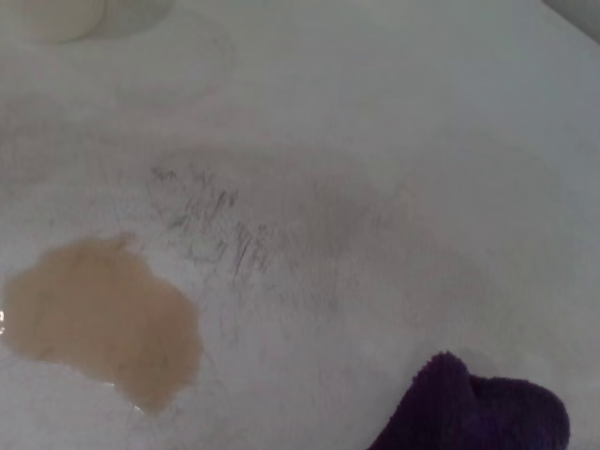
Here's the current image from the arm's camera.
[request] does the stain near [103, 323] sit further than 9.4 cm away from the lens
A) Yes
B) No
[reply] A)
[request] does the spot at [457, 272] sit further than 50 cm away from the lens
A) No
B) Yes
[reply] A)
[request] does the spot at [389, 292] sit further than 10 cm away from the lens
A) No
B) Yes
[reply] B)
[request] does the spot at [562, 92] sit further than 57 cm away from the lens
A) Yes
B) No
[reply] B)
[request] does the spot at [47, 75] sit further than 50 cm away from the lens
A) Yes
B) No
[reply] B)
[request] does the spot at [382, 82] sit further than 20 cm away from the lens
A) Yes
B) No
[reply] A)
